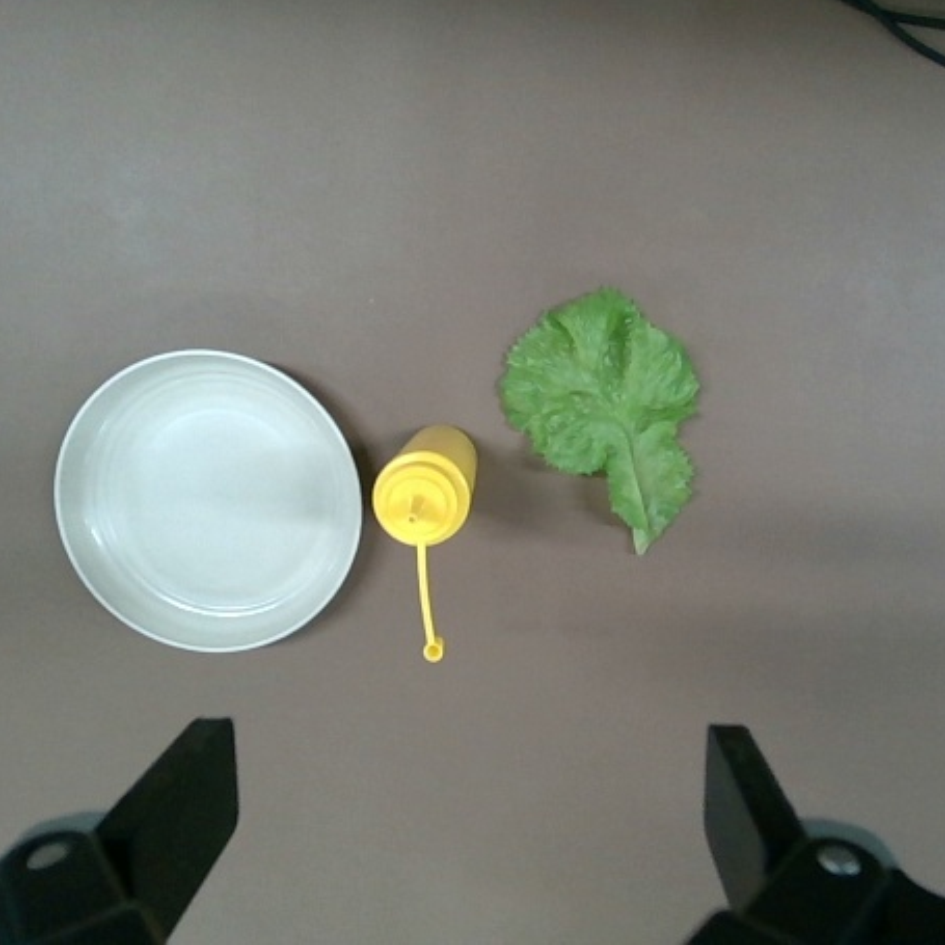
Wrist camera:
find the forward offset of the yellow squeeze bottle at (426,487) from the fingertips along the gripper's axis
222 millimetres

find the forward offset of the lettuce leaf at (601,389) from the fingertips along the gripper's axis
357 millimetres

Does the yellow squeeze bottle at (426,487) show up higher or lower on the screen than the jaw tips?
higher

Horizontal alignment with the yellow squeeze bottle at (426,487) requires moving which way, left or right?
left

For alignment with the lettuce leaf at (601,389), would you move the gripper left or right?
right

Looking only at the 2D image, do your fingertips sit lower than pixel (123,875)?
no

